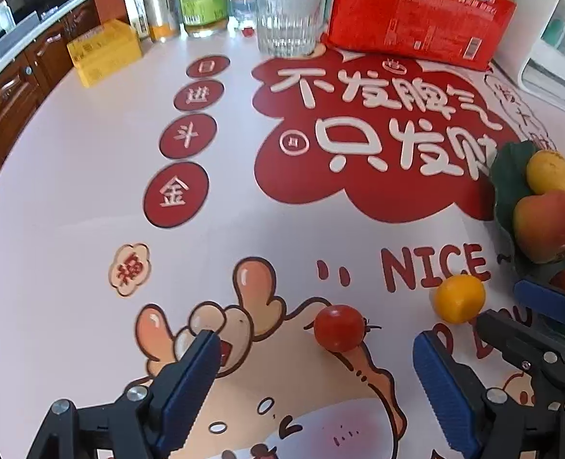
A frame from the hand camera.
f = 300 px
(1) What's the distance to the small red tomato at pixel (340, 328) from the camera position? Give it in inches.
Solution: 5.8 inches
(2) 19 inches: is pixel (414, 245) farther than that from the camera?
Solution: No
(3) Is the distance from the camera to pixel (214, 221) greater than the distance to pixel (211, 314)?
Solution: Yes
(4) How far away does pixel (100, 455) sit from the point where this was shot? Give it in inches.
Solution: 4.8 inches
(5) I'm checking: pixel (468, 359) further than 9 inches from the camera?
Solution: No
